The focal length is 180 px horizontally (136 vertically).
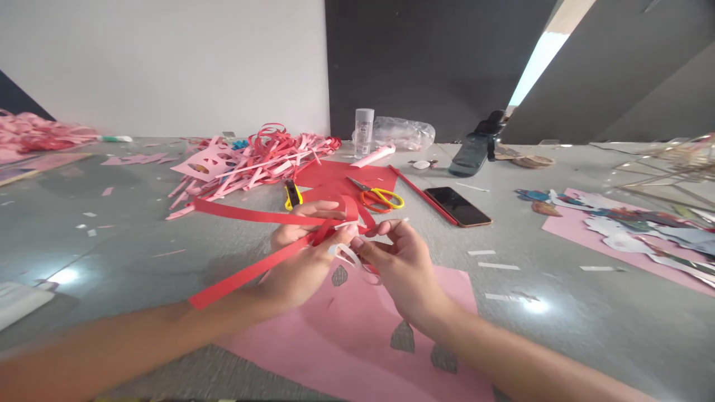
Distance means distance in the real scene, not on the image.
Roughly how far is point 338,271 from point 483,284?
0.222 meters

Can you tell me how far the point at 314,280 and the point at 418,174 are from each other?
50.6cm

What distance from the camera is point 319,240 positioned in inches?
8.11

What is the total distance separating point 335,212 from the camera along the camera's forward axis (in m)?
0.215

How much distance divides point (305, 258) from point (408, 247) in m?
0.113

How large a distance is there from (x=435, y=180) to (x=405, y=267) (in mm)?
435

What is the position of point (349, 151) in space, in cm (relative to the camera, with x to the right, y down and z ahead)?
(-2.5, -26.7, 71.1)

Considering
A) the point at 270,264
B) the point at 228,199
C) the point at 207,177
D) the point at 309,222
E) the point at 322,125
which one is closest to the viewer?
the point at 270,264

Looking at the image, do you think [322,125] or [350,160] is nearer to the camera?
[350,160]

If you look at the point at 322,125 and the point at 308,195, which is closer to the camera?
the point at 308,195

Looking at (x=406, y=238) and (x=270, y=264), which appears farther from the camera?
(x=406, y=238)

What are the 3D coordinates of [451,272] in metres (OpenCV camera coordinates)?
(0.153, 0.149, 0.280)

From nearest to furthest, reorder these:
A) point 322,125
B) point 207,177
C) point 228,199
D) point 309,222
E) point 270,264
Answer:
point 270,264 < point 309,222 < point 228,199 < point 207,177 < point 322,125

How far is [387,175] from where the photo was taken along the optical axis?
1.796 ft

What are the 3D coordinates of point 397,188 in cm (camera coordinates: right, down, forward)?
(11.5, -4.6, 48.5)

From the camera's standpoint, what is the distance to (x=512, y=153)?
2.415ft

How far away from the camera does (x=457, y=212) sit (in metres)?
0.618

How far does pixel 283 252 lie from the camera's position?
0.573ft

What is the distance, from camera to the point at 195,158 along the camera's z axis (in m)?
0.512

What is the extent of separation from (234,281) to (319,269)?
7.3 cm

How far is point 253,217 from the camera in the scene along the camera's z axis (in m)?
0.181

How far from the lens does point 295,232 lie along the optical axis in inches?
7.75

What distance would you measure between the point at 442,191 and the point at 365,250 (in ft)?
1.956
